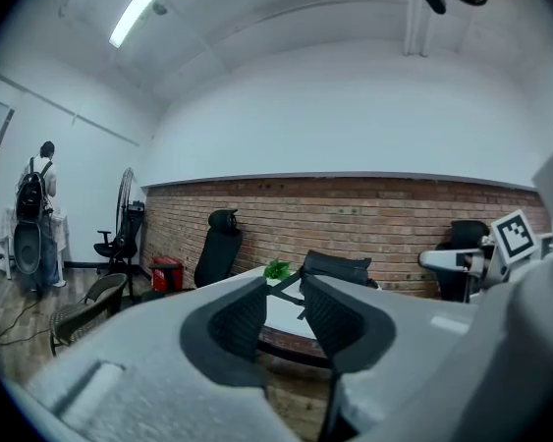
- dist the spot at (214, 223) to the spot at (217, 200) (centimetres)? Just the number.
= 32.4
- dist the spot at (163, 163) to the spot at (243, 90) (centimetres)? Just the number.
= 136.7
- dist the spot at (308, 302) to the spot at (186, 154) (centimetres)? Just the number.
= 185.7
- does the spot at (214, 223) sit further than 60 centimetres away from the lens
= yes
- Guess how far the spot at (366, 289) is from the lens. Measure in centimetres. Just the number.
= 8.0
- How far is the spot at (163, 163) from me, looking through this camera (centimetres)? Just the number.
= 163.7
